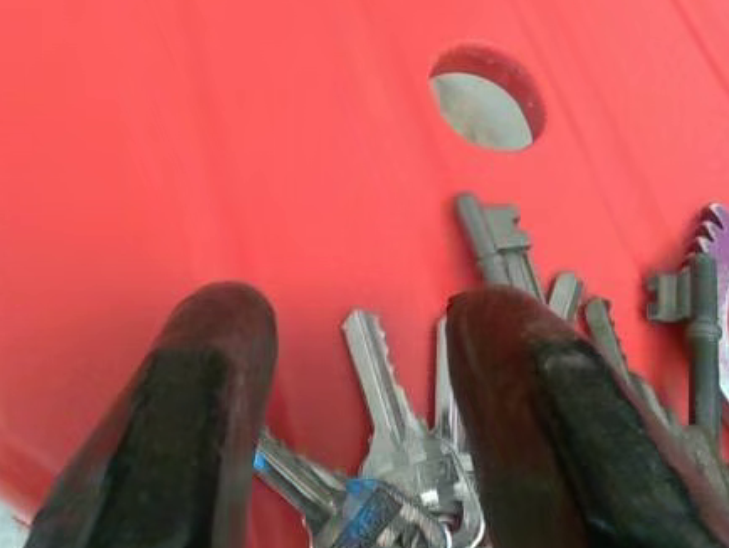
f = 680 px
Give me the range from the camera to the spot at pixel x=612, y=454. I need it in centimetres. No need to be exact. 6 cm
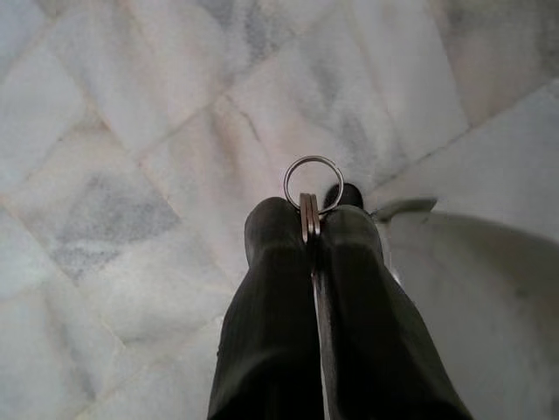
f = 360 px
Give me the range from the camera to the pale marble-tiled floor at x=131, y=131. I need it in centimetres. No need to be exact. 62 cm
